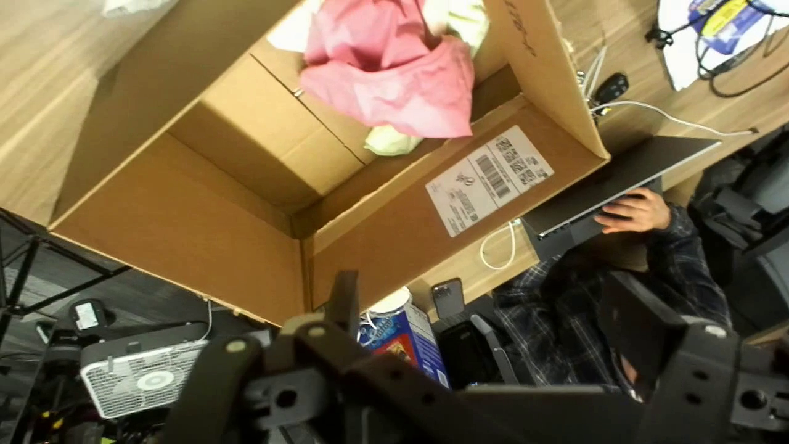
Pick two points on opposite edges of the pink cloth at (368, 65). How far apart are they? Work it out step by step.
Actual size ≈ 21.9 cm
Endpoints: (306, 63), (472, 71)
Size in the image = √((472 − 306)² + (71 − 63)²) = 166 px
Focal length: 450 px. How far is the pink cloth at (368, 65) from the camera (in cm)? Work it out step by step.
Depth = focal length × actual size / size in the image = 450 × 21.9 / 166 = 59.4 cm
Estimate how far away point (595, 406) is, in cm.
9.1
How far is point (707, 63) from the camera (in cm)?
80.3
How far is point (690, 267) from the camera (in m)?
1.127
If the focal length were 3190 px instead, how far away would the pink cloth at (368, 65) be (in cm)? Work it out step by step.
Depth = focal length × actual size / size in the image = 3190 × 21.9 / 166 = 420.8 cm
